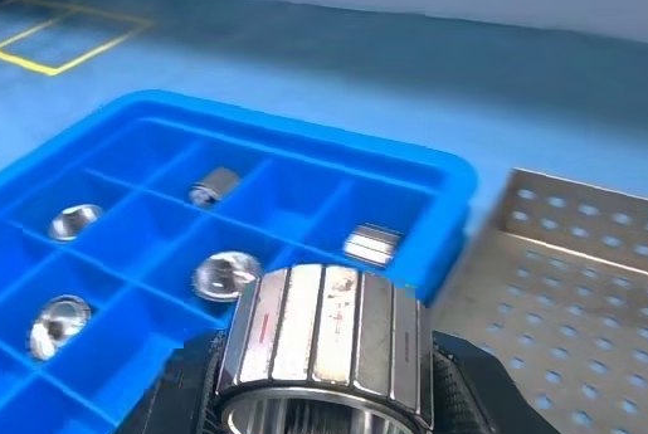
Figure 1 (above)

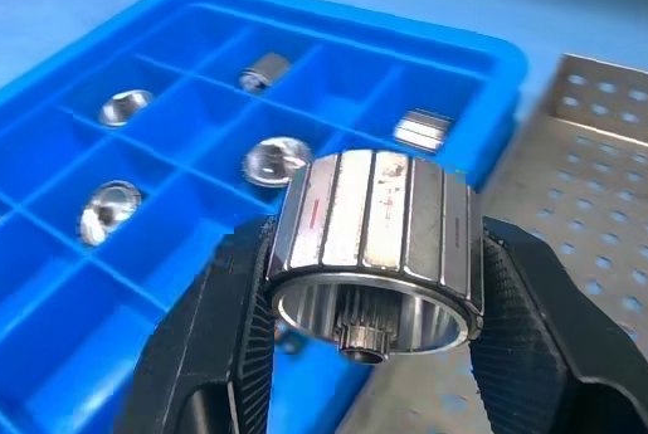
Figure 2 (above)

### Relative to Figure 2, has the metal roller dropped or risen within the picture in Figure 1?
dropped

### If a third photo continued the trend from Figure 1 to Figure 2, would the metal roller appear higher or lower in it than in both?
higher

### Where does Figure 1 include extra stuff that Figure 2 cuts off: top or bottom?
top

